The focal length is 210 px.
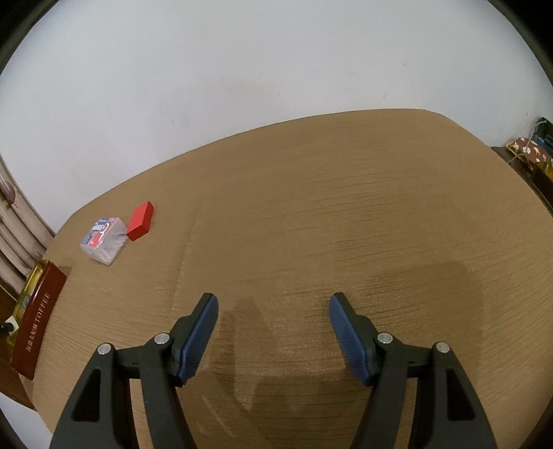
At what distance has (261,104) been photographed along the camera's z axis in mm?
307

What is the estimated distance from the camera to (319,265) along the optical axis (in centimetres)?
14.4

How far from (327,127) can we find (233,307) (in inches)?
10.92

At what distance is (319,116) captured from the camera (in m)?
0.315

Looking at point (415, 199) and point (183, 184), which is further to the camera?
point (183, 184)

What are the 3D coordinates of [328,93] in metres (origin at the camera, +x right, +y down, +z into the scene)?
(0.092, -0.242, 0.285)

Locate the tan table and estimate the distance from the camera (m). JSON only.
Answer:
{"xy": [346, 207], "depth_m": 0.171}

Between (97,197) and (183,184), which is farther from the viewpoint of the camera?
(97,197)

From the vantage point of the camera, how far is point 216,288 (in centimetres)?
15.5

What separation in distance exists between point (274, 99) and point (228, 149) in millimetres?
116

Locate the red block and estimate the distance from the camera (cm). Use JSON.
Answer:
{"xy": [140, 221], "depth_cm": 23.4}

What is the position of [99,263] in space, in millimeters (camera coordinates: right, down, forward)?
(-253, 37, 232)

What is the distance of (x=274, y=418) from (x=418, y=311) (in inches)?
4.19

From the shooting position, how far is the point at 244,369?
111 mm

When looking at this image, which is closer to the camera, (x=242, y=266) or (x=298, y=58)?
(x=242, y=266)

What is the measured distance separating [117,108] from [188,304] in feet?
1.360

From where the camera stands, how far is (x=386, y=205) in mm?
161

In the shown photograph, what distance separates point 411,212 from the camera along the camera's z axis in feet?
0.489

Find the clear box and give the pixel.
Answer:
(104, 240)

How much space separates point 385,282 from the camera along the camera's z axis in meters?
0.123
